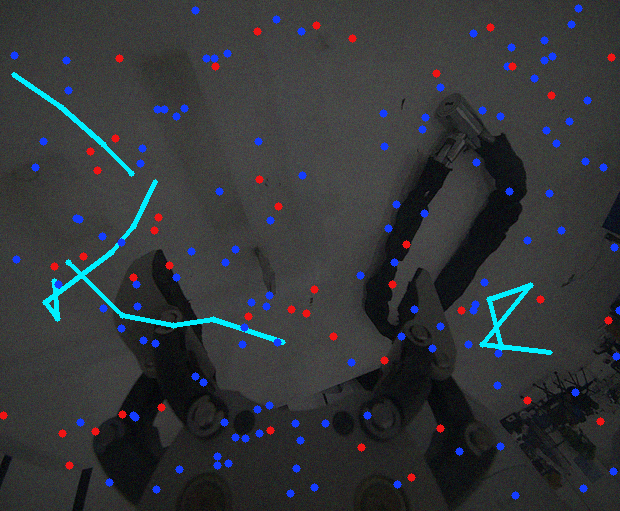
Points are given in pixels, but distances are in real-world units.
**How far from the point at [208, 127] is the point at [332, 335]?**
25.0 cm.

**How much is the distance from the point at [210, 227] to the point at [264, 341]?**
16.5 cm.

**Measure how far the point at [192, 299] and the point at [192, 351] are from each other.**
8.3 cm.

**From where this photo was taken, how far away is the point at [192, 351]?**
8.1 cm.

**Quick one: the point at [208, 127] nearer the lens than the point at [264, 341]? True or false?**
True.

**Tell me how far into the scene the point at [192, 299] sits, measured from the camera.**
15.7 cm.

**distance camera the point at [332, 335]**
28.4 cm.

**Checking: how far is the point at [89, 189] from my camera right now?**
10.7 cm.

